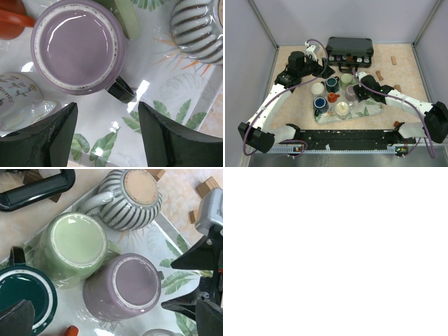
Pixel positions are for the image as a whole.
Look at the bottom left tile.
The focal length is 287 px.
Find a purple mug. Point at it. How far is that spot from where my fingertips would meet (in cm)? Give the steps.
Where the fingertips would meet: pixel (113, 307), depth ≈ 14.9 cm
Purple mug: pixel (126, 285), depth ≈ 37.0 cm
Forward = object depth − fingertip depth = 37.0 − 14.9 = 22.1 cm
Right of the fingertips ≈ 1.7 cm
Down from the fingertips ≈ 0.0 cm
Distance = √(forward² + right² + down²) = √(22.1² + 1.7² + 0.0²) = 22.2 cm
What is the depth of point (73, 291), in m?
0.428
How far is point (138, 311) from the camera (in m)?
0.368
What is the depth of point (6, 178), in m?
0.430
